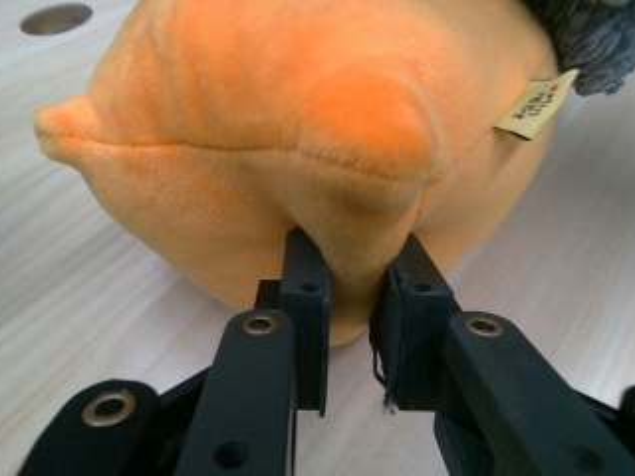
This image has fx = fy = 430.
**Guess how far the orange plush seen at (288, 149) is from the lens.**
around 8.8 cm

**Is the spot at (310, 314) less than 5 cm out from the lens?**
no

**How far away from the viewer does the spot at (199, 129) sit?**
around 9.9 cm

